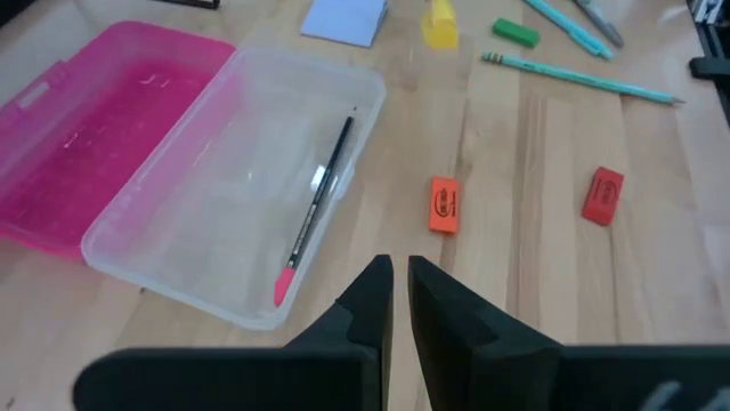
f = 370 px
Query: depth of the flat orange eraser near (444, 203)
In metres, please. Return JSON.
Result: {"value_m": 0.269}
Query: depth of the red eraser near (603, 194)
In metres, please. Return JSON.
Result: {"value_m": 0.276}
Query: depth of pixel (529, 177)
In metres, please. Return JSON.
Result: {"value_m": 0.291}
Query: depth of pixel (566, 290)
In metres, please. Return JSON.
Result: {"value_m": 0.243}
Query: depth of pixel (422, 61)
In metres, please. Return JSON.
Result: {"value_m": 0.361}
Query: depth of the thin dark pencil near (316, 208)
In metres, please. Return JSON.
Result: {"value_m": 0.265}
